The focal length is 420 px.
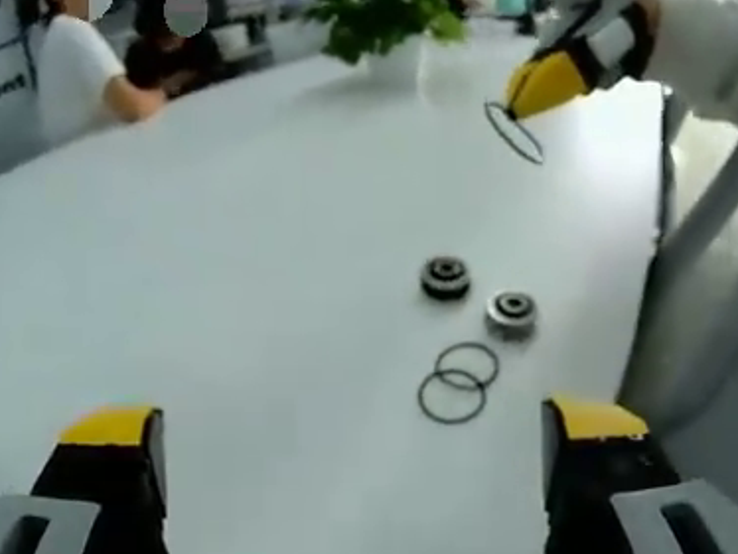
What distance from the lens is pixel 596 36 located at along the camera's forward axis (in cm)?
18.7

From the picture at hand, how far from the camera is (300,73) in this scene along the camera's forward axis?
1132mm

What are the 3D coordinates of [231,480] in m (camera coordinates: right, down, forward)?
(-0.079, 0.125, 0.223)

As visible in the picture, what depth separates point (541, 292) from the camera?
33.5 cm

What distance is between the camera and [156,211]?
1.613 feet

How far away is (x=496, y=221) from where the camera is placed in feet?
1.39

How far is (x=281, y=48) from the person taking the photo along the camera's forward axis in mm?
1266

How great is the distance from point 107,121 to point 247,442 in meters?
1.00

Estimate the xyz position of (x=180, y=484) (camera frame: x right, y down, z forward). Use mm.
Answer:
(-111, 132, 217)

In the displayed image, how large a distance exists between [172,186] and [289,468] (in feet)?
1.53

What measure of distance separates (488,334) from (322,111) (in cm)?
63.7

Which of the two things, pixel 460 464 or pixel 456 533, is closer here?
pixel 456 533

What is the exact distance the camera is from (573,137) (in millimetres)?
608

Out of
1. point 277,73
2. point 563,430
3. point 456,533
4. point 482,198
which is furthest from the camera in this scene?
point 277,73

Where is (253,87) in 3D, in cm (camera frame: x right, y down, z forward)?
(-31.6, -51.4, 103.4)

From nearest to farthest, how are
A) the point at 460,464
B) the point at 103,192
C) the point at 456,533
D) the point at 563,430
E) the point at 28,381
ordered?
the point at 563,430 < the point at 456,533 < the point at 460,464 < the point at 28,381 < the point at 103,192

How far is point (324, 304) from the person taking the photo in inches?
13.53

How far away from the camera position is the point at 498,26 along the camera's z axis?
1.71 meters

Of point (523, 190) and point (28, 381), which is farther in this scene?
point (523, 190)

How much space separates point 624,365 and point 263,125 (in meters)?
0.71

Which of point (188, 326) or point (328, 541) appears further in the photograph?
point (188, 326)

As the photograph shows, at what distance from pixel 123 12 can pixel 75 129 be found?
163.0 cm

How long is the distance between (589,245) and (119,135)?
967 mm
